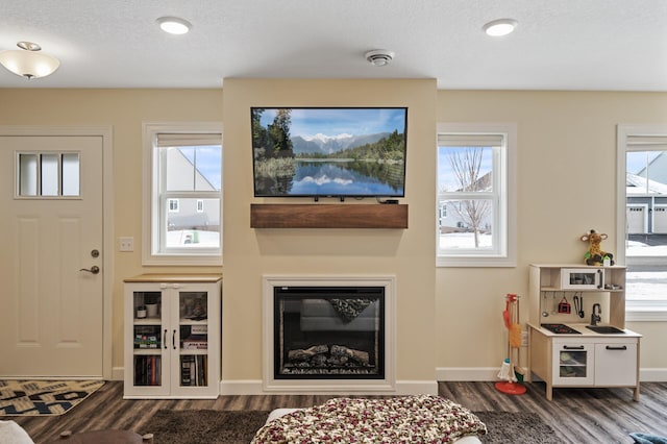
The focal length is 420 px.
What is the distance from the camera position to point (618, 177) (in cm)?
367

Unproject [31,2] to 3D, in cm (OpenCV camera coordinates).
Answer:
(-155, -113, 216)

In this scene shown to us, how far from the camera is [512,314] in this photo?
3584mm

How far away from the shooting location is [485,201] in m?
3.81

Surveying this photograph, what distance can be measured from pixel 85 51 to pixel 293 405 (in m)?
2.88

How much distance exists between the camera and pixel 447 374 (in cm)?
368

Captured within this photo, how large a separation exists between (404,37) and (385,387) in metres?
2.55

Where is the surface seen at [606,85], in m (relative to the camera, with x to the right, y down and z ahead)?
(2.28, -1.14, 3.52)

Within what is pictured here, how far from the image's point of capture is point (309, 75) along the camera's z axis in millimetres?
3271

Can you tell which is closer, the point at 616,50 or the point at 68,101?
the point at 616,50

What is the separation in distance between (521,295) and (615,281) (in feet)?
2.45

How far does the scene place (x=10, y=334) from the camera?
365 centimetres

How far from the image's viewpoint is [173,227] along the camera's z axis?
12.5 ft

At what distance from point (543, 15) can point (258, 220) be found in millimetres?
2258

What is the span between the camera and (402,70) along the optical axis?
315 cm

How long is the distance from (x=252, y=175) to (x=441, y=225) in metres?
1.74

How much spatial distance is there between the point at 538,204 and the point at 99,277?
12.8ft

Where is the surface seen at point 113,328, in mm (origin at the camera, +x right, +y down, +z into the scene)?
(-1929, 935, 3678)

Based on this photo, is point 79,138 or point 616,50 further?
point 79,138

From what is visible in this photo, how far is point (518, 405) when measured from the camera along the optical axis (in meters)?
3.18
